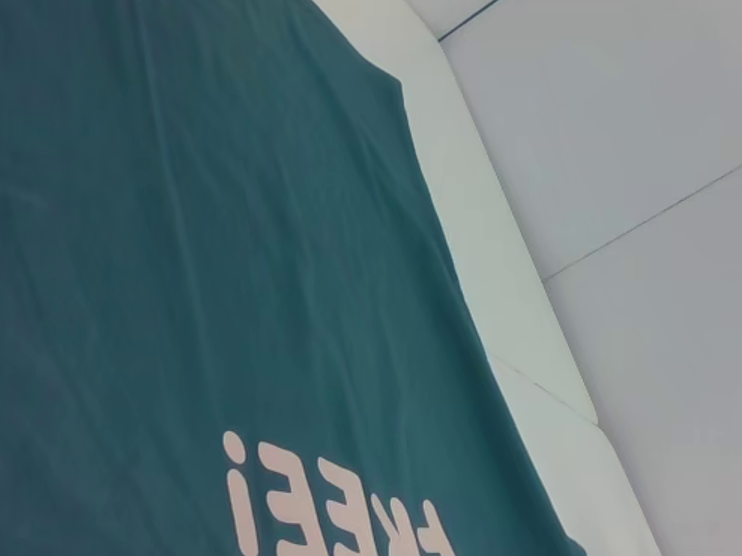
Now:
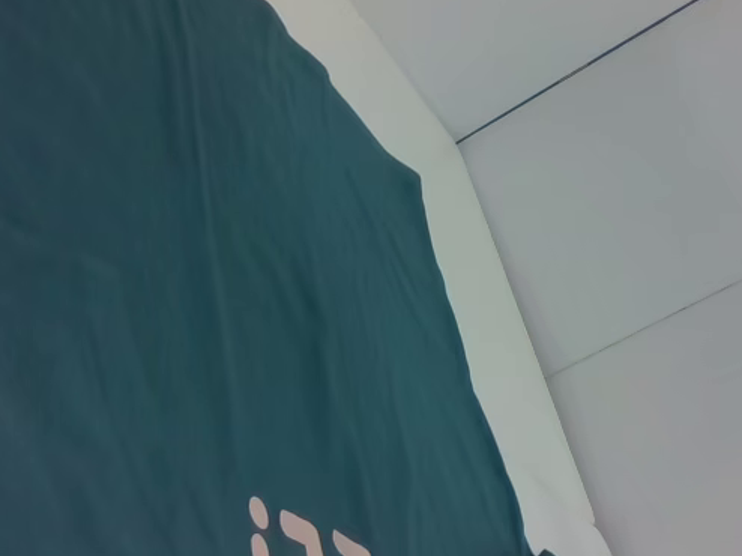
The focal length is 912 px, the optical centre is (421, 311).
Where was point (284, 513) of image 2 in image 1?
[263, 445]
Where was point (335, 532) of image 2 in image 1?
[320, 459]
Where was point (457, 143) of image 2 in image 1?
[439, 41]
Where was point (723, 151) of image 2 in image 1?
[717, 31]
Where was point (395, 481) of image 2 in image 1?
[384, 401]
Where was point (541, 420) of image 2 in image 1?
[539, 324]
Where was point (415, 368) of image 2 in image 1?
[401, 283]
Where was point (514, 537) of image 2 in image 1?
[512, 446]
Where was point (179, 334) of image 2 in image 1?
[134, 266]
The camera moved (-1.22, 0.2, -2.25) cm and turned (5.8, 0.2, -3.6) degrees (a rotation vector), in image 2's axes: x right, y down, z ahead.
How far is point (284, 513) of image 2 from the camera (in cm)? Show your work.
Match in image 1: (263, 445)
Lens distortion: small
Corrected for the turn = (263, 445) rotated by (-5.8, -0.2, 3.6) degrees = (245, 531)
Shift in x = 245 - 284 = -39 px
Pixels from centre = 245 - 421 = -176 px
Depth = (focal length · move right - pixels from centre · move ahead) / shift = (912 · (-1.22) - (-176) · (-2.25)) / (-39) = (-1112.64 - 396) / (-39) = -1508.64 / (-39) = 38.7 cm
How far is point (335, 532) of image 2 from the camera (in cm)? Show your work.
Match in image 1: (320, 459)
Lens distortion: small
Corrected for the turn = (320, 459) rotated by (-5.8, -0.2, 3.6) degrees = (302, 549)
Shift in x = 302 - 335 = -33 px
Pixels from centre = 302 - 421 = -119 px
Depth = (focal length · move right - pixels from centre · move ahead) / shift = (912 · (-1.22) - (-119) · (-2.25)) / (-33) = (-1112.64 - 267.75) / (-33) = -1380.39 / (-33) = 41.8 cm
